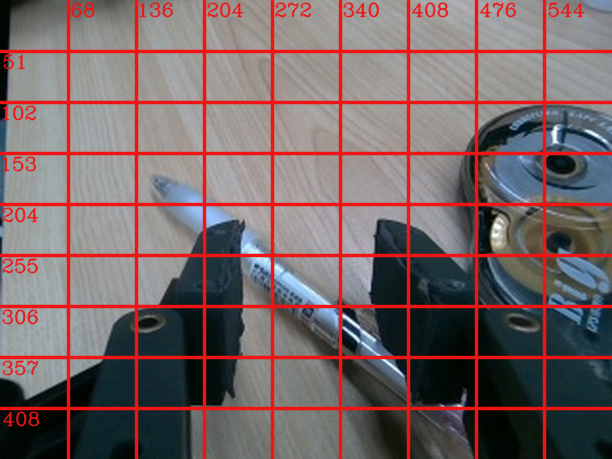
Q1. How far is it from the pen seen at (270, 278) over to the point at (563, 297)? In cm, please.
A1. Straight line: 7.2 cm.

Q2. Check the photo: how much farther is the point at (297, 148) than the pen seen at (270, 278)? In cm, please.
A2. 4.0 cm, approximately.

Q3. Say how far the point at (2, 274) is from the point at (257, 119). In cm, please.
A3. I'd say 11.1 cm.

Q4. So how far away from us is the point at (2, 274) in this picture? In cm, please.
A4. Looks like 13.7 cm.

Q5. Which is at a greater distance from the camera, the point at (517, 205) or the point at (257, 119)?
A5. Looks like the point at (257, 119).

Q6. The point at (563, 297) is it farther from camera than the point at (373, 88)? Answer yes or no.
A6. no

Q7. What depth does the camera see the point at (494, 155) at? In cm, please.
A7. Roughly 12.8 cm.

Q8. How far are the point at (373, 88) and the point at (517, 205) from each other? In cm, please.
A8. ~8.3 cm

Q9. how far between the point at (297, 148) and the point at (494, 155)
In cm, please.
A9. Roughly 6.8 cm.

